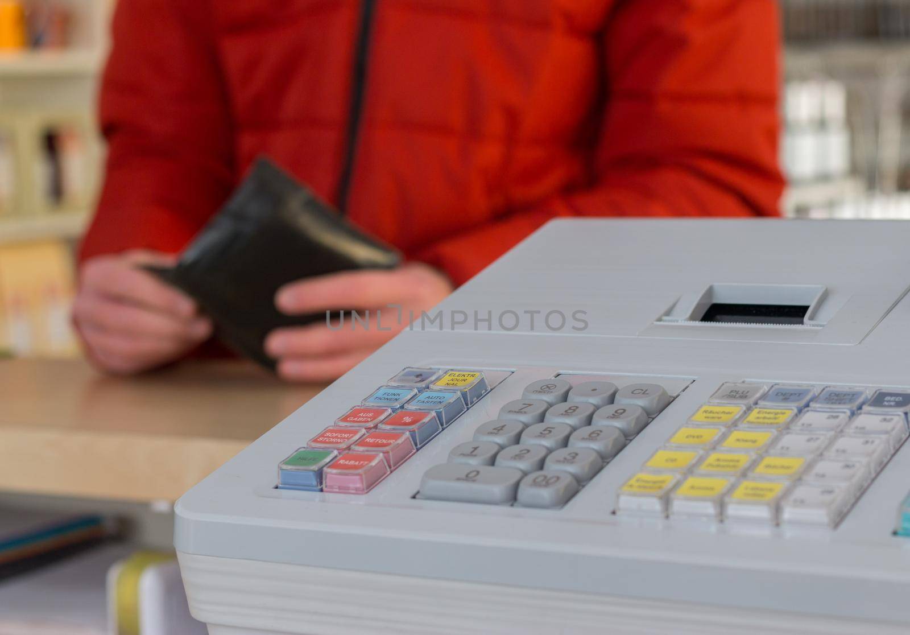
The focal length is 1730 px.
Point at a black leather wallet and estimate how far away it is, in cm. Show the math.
Location: (267, 256)
Edges: (195, 299), (339, 215)
Apparent span = √((339 - 195)² + (299 - 215)²) = 167 px
Physical span ≈ 9.3 cm
Depth = focal length · physical span / apparent span = 1730 · 9.3 / 167 = 96.3 cm
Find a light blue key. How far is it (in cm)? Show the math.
Location: (439, 405)
Edges: (409, 401), (464, 409)
Apparent span = √((464 - 409)² + (409 - 401)²) = 56 px
Physical span ≈ 1.9 cm
Depth = focal length · physical span / apparent span = 1730 · 1.9 / 56 = 58.7 cm
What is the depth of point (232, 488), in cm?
57.3
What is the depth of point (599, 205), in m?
1.054
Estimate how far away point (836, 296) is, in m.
0.642
